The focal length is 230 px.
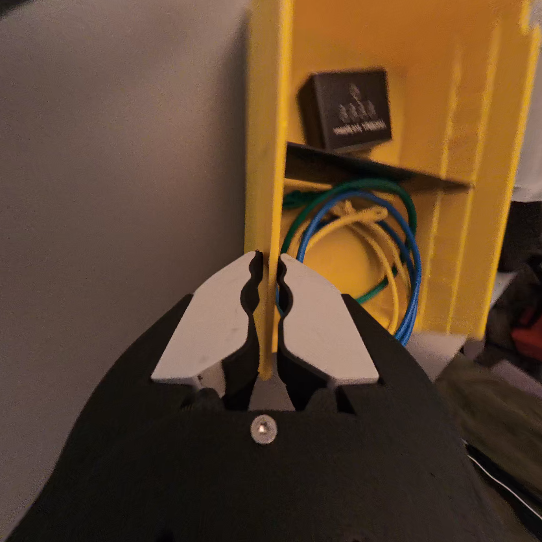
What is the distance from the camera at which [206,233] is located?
202mm

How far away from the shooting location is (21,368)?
6.57 inches

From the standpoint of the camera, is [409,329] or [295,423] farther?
[409,329]

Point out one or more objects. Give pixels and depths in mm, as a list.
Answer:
- grey tabletop (117, 146): 168 mm
- black divider (366, 173): 189 mm
- yellow bin (264, 146): 135 mm
- small black switch (346, 108): 192 mm

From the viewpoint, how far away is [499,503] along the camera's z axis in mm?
273

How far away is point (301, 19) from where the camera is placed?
0.609 ft

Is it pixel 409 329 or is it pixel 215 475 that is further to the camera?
pixel 409 329

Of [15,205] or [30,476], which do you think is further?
[30,476]

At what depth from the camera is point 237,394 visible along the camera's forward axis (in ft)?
0.737

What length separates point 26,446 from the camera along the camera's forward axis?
0.175 meters

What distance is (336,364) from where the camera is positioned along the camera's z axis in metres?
0.067

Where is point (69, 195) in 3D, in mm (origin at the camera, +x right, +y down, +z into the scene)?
(-144, -54, 162)

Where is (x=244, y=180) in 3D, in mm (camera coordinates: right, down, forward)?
(-25, -82, 207)

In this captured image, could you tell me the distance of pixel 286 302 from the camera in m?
0.100

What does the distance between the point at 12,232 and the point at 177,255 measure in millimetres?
104

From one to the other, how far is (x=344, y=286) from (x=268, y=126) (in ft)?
0.603

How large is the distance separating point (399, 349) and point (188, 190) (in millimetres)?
187

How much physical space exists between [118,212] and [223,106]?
0.401 feet
